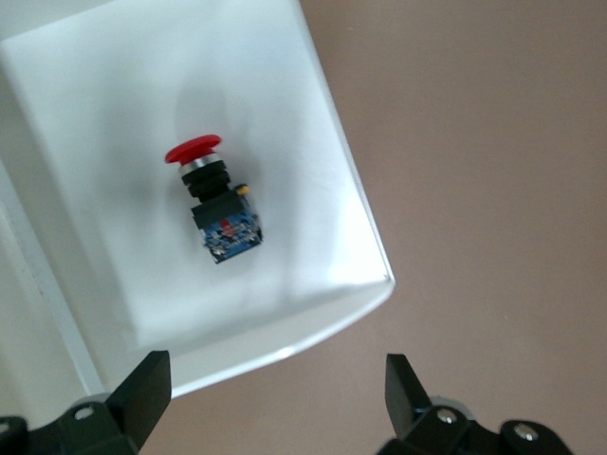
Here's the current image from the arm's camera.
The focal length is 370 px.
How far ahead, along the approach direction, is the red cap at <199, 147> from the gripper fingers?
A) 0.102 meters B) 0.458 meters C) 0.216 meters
A

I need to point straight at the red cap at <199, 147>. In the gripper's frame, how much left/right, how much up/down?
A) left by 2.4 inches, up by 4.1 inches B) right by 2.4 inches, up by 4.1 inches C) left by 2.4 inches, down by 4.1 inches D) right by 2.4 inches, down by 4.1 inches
A

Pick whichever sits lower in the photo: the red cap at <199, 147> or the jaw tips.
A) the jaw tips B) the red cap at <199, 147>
A

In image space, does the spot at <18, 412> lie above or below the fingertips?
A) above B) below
B

